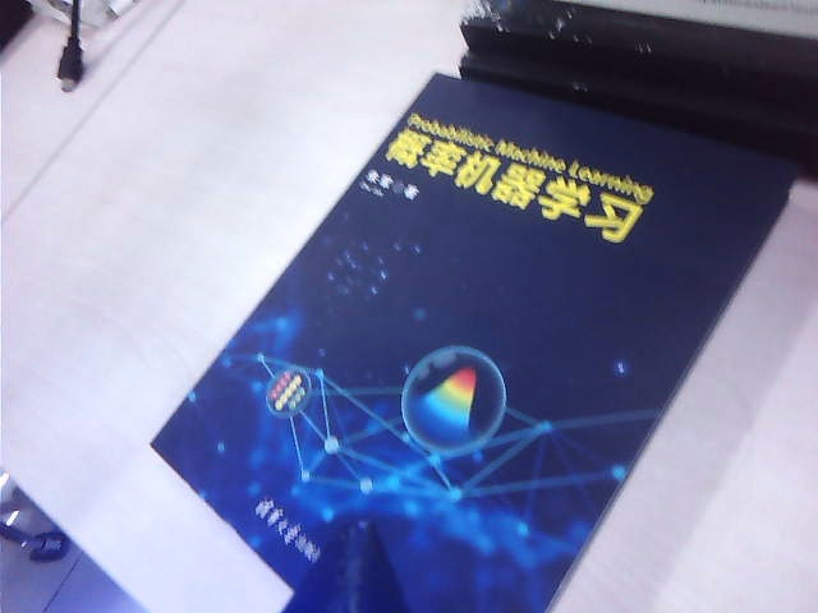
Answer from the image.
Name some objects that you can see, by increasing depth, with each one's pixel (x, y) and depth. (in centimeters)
dark blue book: [441, 400], 25.3 cm
black cable connector: [70, 70], 50.8 cm
black cable connector: [51, 545], 114.1 cm

